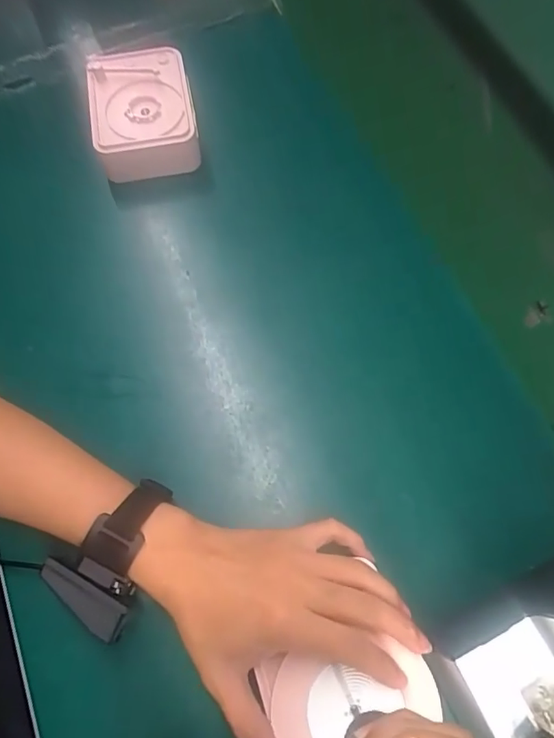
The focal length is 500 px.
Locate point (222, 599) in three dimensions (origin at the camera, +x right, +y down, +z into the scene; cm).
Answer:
(-3.3, 14.2, 30.6)

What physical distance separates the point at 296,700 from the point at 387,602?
81 millimetres

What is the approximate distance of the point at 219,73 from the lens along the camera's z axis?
2.426 feet

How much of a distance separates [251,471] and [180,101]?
14.12 inches

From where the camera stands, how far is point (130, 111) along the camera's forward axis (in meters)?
0.473

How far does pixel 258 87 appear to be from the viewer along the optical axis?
746mm

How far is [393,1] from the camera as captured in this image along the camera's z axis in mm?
791

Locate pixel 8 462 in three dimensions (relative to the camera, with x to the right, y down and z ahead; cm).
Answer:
(-18.4, 6.4, 34.1)

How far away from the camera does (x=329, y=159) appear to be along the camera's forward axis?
966 millimetres

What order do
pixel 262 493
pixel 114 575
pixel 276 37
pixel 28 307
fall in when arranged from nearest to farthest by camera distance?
1. pixel 114 575
2. pixel 262 493
3. pixel 28 307
4. pixel 276 37

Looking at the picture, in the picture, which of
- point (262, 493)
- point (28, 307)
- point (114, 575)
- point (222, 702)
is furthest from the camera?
point (28, 307)

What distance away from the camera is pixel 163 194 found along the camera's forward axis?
0.521 meters

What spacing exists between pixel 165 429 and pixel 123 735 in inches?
8.24

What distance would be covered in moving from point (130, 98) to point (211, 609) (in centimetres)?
44.9

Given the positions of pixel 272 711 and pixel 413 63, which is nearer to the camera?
pixel 272 711

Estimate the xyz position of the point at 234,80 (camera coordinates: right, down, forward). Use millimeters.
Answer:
(-63, -431, 742)

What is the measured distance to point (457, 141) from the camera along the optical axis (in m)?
0.865

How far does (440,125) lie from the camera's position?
860 mm

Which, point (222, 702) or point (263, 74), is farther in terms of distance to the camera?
point (263, 74)

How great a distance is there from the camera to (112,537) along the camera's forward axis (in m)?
0.326

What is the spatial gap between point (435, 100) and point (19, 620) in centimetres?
87.6

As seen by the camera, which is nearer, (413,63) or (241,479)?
(241,479)

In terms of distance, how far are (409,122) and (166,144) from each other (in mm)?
564
